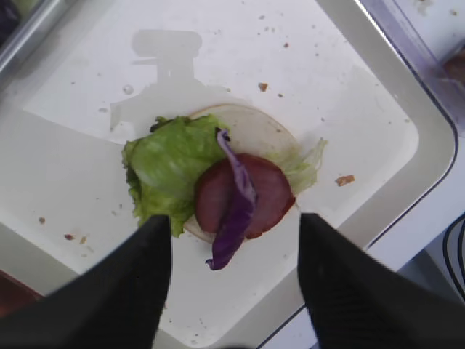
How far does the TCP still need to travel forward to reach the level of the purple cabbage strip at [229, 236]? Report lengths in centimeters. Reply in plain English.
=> The gripper's remaining advance to be level with the purple cabbage strip at [229, 236] is 7.4 centimetres.
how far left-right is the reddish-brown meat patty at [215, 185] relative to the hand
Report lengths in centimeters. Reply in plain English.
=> The arm's lateral step to align the jaws with the reddish-brown meat patty at [215, 185] is 1.0 centimetres to the left.
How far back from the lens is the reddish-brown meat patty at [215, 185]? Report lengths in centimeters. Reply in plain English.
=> From the lens, the reddish-brown meat patty at [215, 185] is about 19.6 centimetres away.
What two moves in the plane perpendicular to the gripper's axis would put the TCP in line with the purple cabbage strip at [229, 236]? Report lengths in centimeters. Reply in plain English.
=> To center the purple cabbage strip at [229, 236] on the tool axis, the gripper moves 0.2 centimetres to the left and 4.9 centimetres down.
